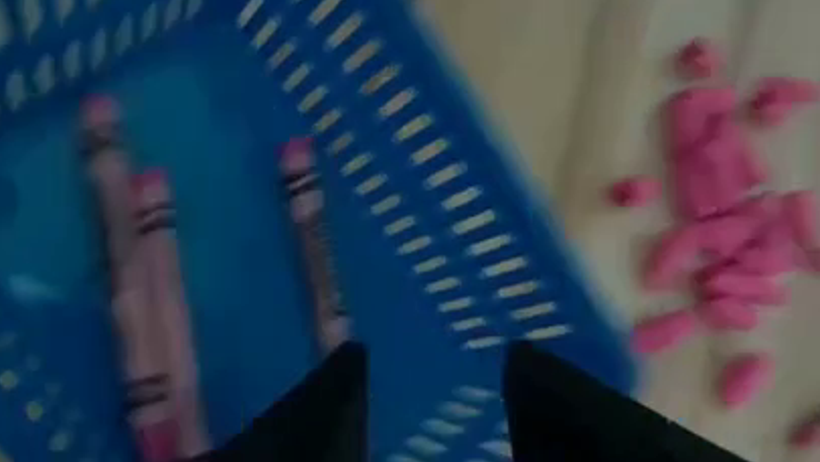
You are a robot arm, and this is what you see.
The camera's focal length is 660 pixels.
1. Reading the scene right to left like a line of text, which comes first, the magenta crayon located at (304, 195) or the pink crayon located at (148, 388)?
the magenta crayon
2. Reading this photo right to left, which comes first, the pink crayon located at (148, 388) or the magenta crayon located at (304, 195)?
the magenta crayon
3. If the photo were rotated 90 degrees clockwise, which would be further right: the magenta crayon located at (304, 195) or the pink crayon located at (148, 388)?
the magenta crayon
